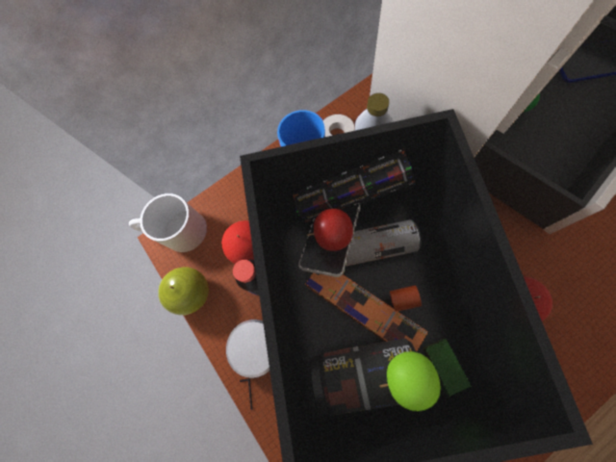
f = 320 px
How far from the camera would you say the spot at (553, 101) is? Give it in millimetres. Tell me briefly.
Estimated at 591 mm.
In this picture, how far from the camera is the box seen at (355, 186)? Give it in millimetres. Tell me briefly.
About 482 mm from the camera.
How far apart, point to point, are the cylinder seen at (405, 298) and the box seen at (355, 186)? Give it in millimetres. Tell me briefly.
My estimate is 181 mm.
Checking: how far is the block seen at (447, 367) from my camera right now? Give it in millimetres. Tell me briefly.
About 467 mm.
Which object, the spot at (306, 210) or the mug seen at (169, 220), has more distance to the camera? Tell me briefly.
It's the mug seen at (169, 220).
